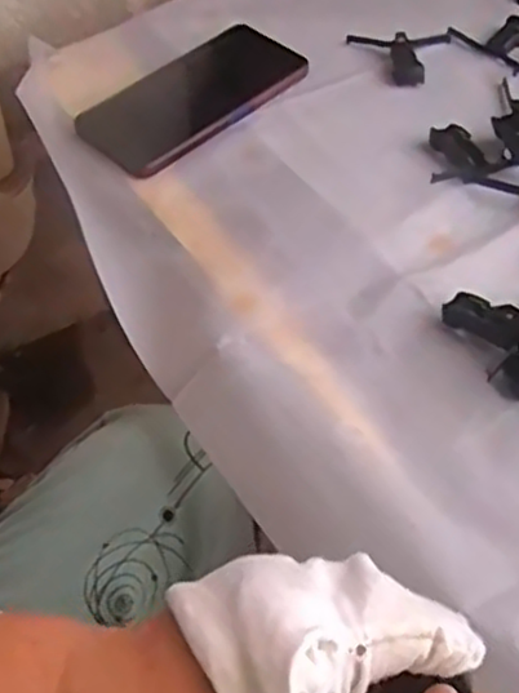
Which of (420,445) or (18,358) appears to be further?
(18,358)

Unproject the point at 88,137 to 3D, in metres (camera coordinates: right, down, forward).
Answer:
(-0.117, -0.143, 0.570)

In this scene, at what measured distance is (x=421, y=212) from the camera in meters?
0.527

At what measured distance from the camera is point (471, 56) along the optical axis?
61.9 centimetres

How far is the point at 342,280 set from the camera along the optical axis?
1.572 ft

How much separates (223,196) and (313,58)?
15.5 centimetres

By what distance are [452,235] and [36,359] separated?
65.2cm

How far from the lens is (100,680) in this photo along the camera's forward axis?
0.858 feet

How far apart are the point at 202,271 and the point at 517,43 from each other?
0.320 meters

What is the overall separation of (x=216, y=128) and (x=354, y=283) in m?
0.172

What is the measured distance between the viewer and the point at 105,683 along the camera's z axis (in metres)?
0.260

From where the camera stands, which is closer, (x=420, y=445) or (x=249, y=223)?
(x=420, y=445)

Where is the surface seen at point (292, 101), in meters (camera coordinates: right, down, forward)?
(0.024, -0.177, 0.601)

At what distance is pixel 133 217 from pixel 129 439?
0.481ft

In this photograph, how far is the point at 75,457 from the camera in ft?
1.560

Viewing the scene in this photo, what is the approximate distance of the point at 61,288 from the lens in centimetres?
96.6

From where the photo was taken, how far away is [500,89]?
596mm

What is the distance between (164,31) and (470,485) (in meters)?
0.420

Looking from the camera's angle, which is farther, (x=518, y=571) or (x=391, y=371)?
(x=391, y=371)

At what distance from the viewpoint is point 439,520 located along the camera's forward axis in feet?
1.301

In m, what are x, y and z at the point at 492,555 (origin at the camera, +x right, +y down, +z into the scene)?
(0.104, 0.093, 0.386)

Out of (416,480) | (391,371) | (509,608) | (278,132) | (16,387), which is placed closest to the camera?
(509,608)

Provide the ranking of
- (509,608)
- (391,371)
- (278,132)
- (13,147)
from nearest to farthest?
(509,608) → (391,371) → (278,132) → (13,147)
